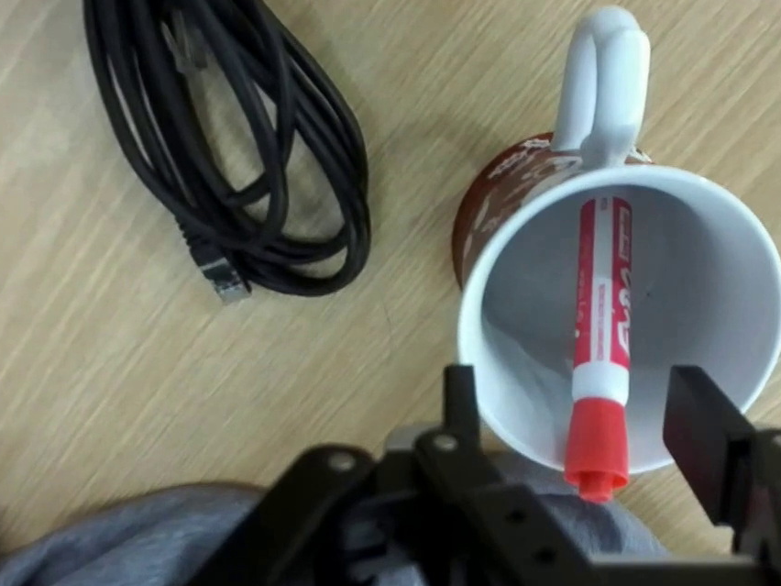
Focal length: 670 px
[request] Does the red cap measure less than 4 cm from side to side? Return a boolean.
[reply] True
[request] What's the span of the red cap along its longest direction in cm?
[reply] 2.9
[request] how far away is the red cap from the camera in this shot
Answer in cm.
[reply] 18.4
